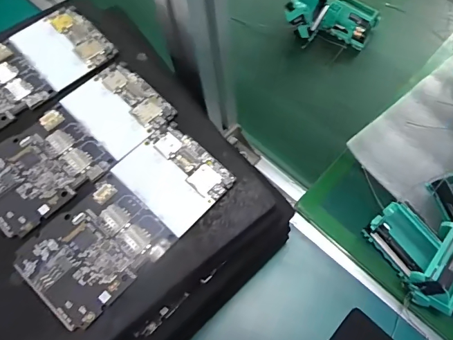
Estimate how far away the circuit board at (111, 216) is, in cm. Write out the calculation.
Edge pixels: (40, 298), (200, 145)
Real size ≈ 14.2 cm
Apparent size = sqrt((200 - 40)^2 + (298 - 145)^2) = 221 px
Focal length ≈ 390 px
Distance = focal length * real size / apparent size = 390 * 14.2 / 221 = 25.1 cm
